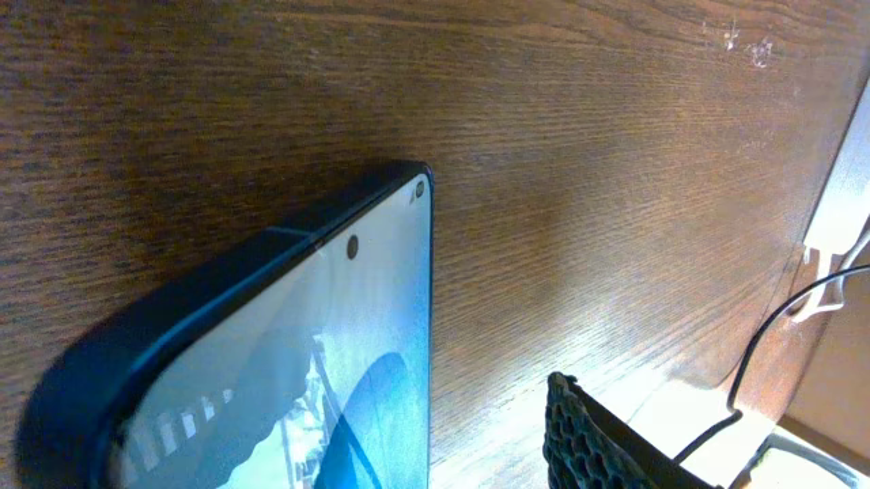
1. Compute the lateral displacement of the phone from the center of the fingertips. Use inches.
left: 1.0 inches
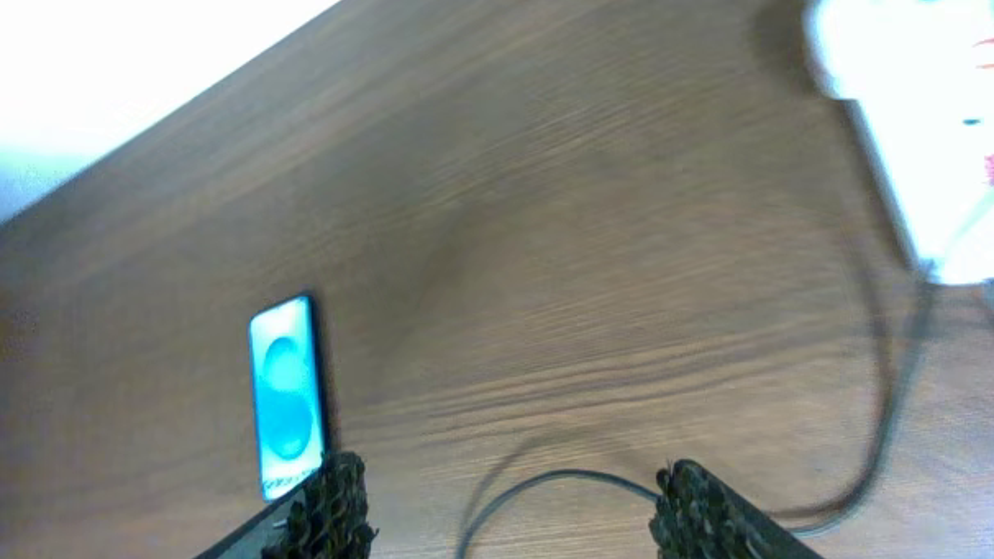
2. Compute the lateral displacement of the phone near (282, 338) from the center of the fingertips. Use inches.
left: 8.0 inches
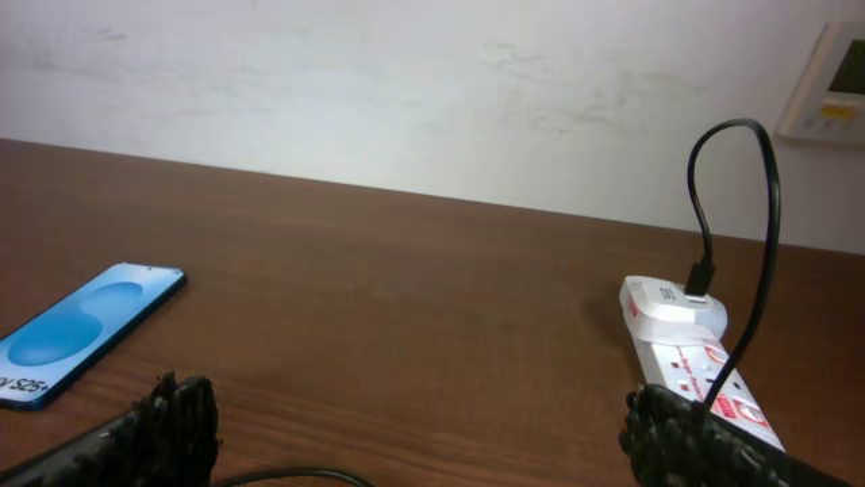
3. Compute the lateral displacement of the phone from the center of the fingertips. Use inches.
left: 10.8 inches
